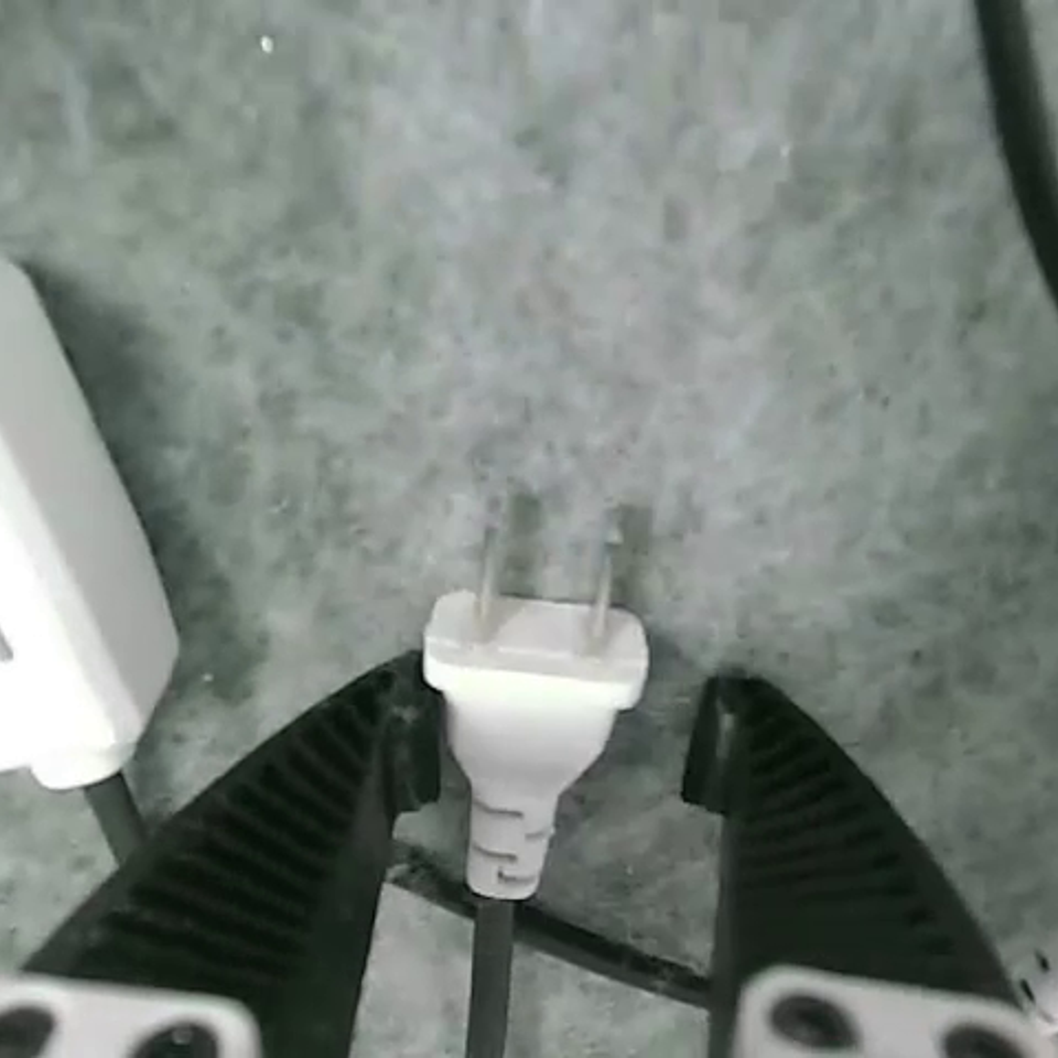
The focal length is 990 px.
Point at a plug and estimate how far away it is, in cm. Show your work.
Position in the image: (534, 673)
Edges: (449, 728), (641, 689)
Apparent size = sqrt((641 - 449)^2 + (728 - 689)^2) = 196 px
True size: about 2.2 cm
Depth = focal length * true size / apparent size = 990 * 2.2 / 196 = 11.1 cm
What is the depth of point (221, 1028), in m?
0.07
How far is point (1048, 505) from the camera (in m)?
0.11
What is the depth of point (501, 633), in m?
0.11
